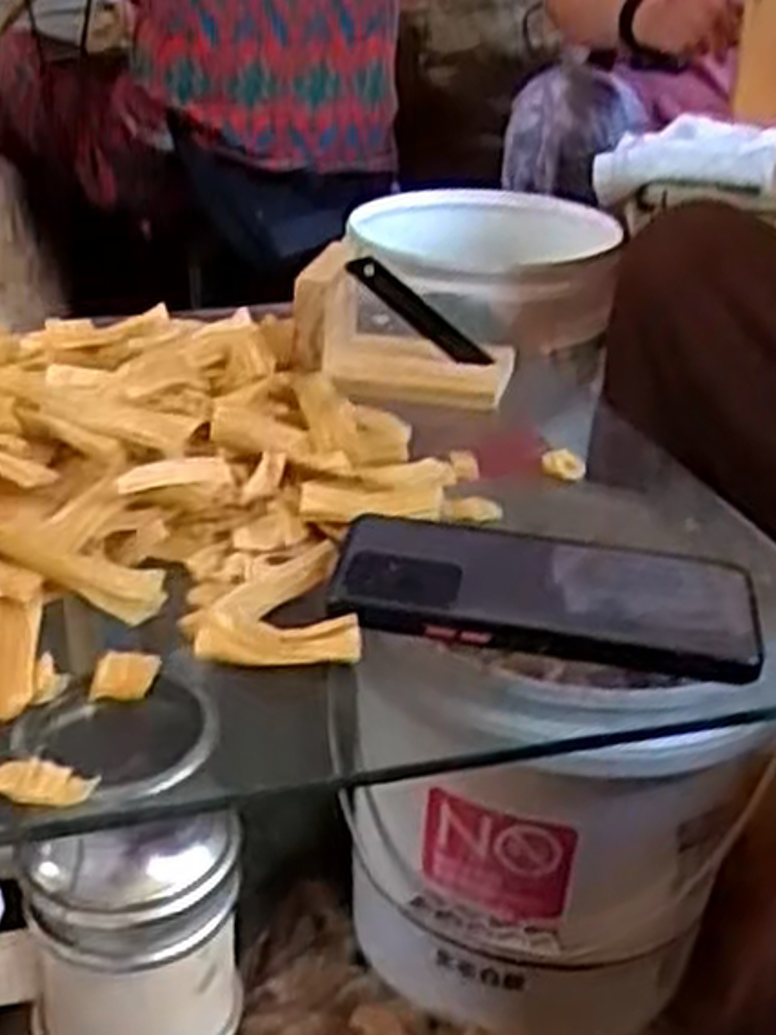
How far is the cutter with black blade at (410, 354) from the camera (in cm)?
76.3
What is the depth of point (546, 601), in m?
0.549
